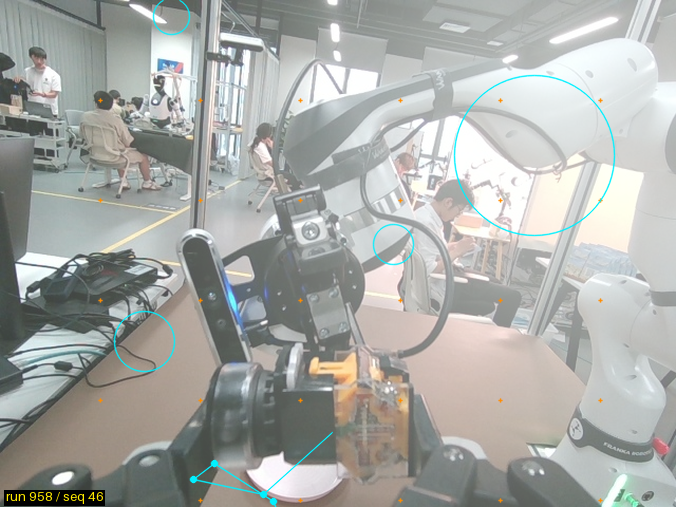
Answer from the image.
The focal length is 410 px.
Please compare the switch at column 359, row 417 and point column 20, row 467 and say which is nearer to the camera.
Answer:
The switch at column 359, row 417.
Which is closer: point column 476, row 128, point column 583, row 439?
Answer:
Point column 476, row 128.
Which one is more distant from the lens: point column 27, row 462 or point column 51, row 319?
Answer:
Point column 51, row 319.
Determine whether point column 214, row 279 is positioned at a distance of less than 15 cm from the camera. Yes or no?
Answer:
No.
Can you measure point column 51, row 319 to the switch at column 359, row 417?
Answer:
Approximately 118.0 cm.
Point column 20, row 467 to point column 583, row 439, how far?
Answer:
Approximately 95.2 cm.
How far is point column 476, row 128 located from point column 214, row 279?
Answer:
Approximately 33.7 cm.
